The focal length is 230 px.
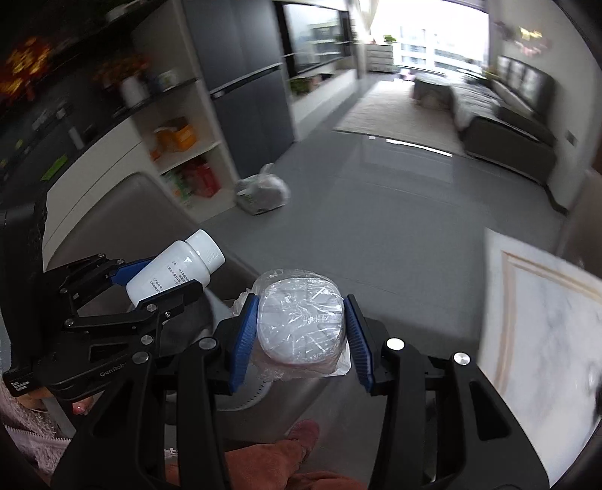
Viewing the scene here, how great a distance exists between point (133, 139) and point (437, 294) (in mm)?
1791

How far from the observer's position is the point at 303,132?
2246 mm

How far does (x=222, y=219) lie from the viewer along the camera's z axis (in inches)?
61.71

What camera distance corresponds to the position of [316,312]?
11.1 centimetres

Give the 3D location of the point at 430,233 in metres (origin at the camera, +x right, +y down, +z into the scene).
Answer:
(0.757, -0.060, 1.206)

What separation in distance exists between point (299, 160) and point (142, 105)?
1318 millimetres

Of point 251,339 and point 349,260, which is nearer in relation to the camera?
point 251,339

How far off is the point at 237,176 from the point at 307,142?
861mm

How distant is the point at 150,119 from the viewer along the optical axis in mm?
1220

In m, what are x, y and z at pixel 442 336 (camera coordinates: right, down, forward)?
(0.631, 0.417, 0.840)

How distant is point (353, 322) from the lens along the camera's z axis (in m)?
0.10

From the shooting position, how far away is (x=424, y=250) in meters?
1.15

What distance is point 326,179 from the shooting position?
166.0cm

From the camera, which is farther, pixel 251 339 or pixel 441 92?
pixel 441 92

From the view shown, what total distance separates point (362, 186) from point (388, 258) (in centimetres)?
61.1

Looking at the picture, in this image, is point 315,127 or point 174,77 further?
point 315,127

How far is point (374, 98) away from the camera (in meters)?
2.74

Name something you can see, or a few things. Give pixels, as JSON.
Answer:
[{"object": "crumpled clear plastic wrapper", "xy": [301, 320]}]
